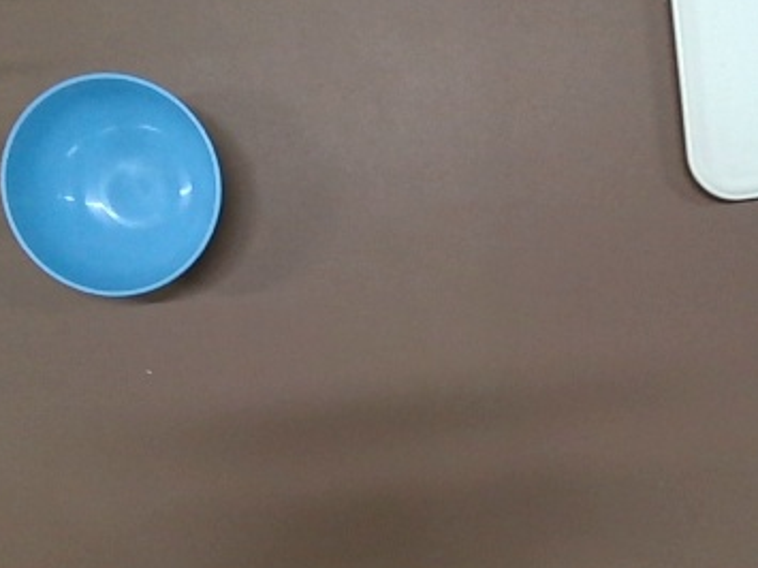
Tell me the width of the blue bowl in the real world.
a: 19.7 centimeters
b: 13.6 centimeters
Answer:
b
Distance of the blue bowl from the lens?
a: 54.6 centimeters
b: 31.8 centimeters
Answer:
a
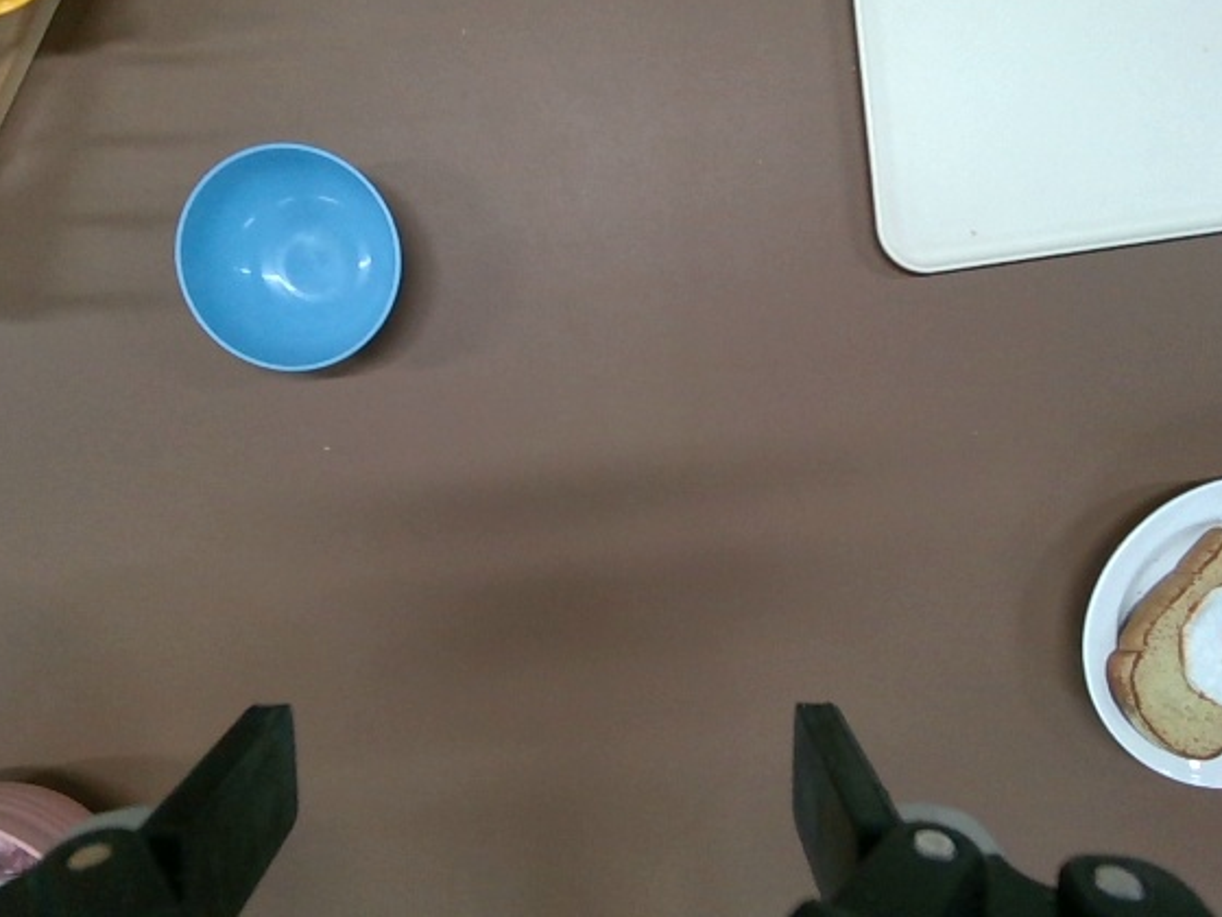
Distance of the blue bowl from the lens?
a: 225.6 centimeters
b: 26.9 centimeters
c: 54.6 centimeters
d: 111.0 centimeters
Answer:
c
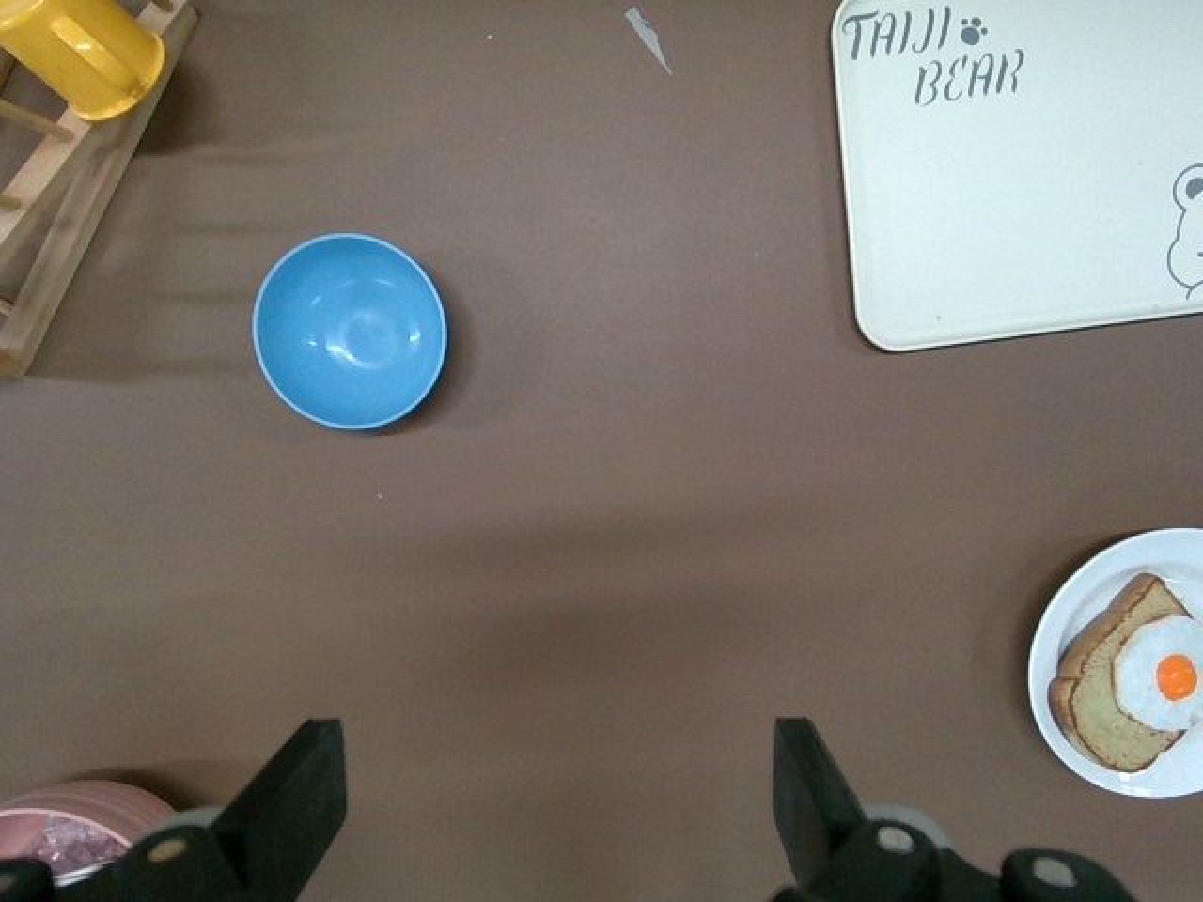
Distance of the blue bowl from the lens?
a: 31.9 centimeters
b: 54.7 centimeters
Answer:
b
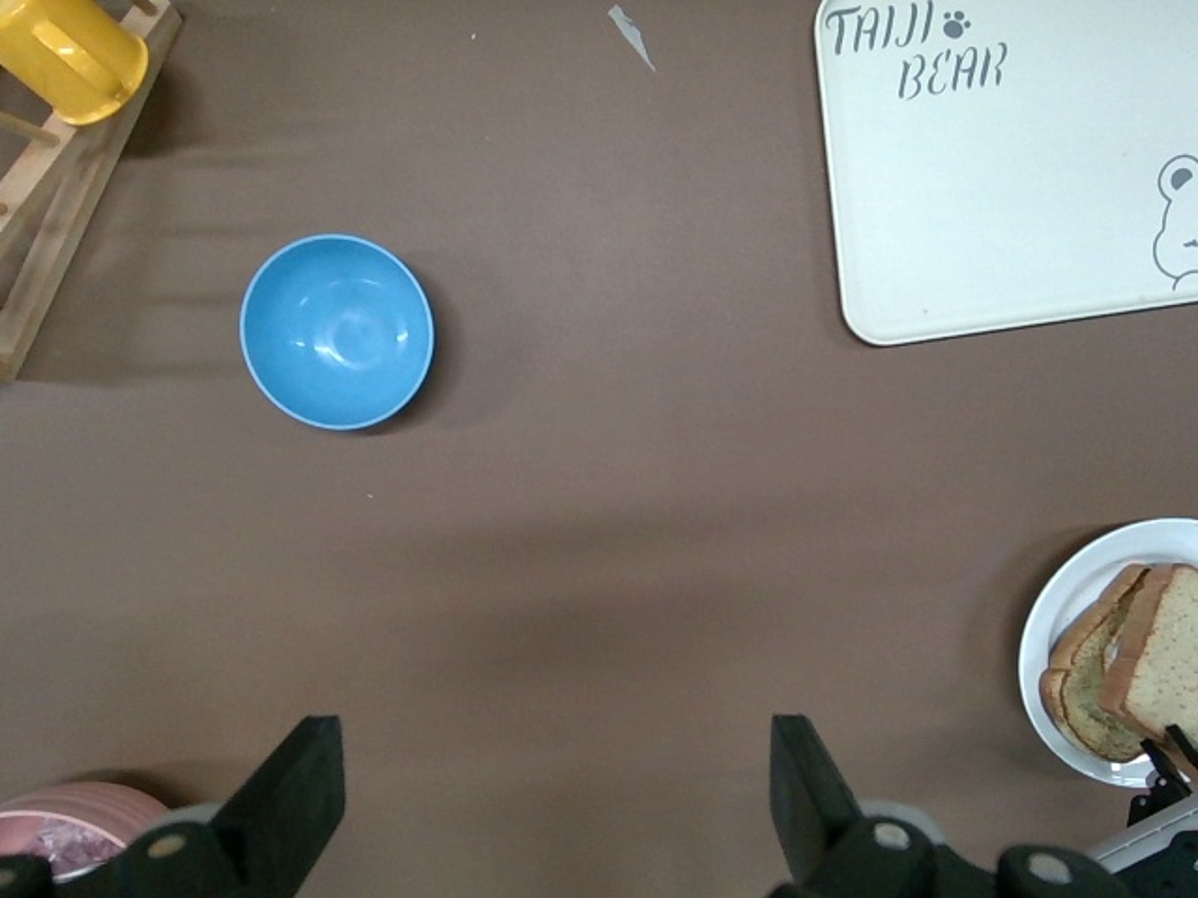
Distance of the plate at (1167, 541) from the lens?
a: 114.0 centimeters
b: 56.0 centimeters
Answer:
b
